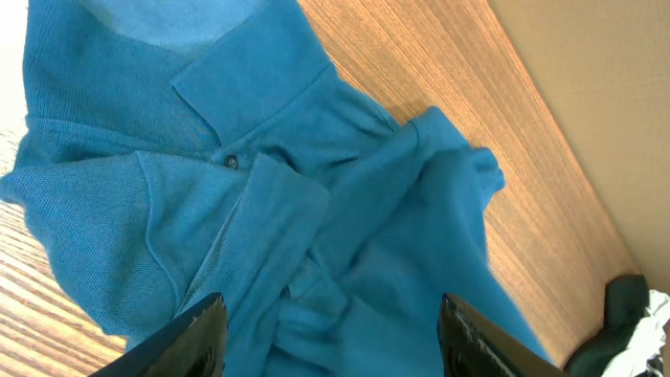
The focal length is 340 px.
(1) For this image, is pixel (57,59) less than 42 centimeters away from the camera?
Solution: yes
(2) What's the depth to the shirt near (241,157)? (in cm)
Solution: 26.3 centimeters
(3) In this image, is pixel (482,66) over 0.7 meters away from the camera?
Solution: no
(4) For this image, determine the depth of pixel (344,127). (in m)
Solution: 0.316 meters
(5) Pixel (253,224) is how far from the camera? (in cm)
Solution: 22.8 centimeters
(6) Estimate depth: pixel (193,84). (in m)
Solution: 0.244 meters
